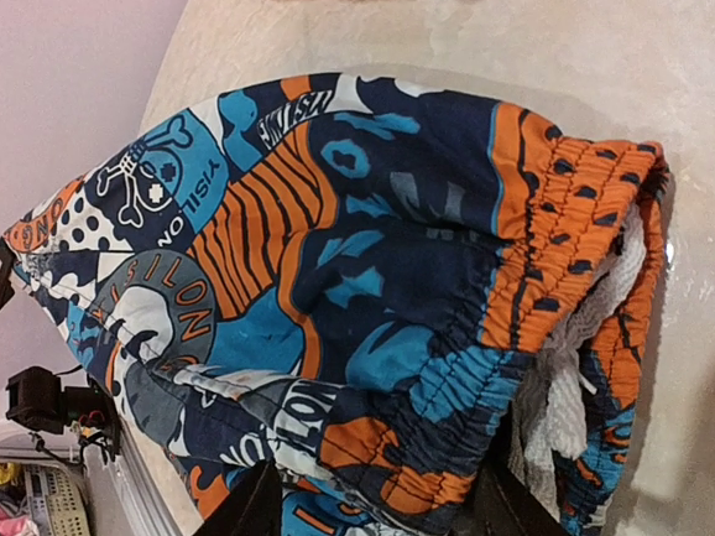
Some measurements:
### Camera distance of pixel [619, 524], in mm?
97 millimeters

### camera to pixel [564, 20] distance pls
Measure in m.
0.133 meters

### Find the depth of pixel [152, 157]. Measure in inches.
9.8 inches

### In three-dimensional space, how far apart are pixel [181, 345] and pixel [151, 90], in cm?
64.5 centimeters

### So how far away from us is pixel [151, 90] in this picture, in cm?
66.6 centimeters

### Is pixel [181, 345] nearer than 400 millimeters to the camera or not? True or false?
True

